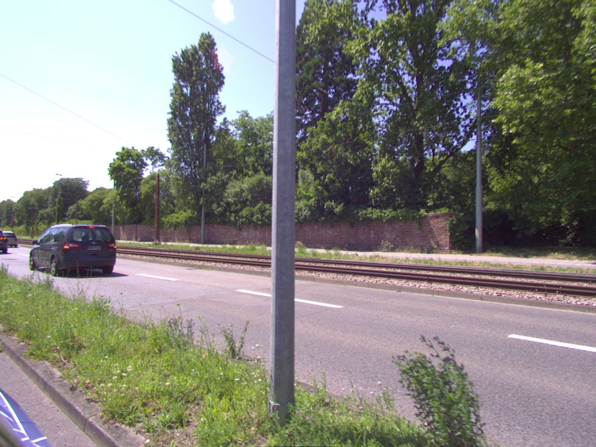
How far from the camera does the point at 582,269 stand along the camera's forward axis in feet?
43.2

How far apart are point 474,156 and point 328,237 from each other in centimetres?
1153

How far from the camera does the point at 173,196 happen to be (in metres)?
48.5

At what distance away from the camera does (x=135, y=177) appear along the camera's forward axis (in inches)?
1996

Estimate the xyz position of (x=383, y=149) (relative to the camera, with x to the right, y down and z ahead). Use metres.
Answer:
(5.67, -4.78, 24.62)

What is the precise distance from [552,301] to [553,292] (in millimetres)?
860

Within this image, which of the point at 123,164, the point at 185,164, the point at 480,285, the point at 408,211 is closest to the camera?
the point at 480,285

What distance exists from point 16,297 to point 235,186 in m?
30.1

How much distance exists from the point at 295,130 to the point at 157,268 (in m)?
16.9

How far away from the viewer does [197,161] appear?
39969 millimetres

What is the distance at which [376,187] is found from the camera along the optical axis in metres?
26.5

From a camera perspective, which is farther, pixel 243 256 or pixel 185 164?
pixel 185 164

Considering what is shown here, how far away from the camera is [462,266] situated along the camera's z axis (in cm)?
1569

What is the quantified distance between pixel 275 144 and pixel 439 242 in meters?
21.0

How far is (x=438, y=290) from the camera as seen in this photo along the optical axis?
31.7 feet

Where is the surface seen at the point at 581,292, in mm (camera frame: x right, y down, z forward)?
(6430, 1530, 8338)

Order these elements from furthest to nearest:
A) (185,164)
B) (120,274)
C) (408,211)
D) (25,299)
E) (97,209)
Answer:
(97,209)
(185,164)
(408,211)
(120,274)
(25,299)

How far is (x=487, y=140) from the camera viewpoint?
24794 millimetres

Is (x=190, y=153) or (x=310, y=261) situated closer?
(x=310, y=261)

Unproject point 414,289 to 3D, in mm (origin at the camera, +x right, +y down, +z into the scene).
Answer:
(3121, 1719, 9934)

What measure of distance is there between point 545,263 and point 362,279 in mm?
9771

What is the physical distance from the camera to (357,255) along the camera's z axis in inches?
940
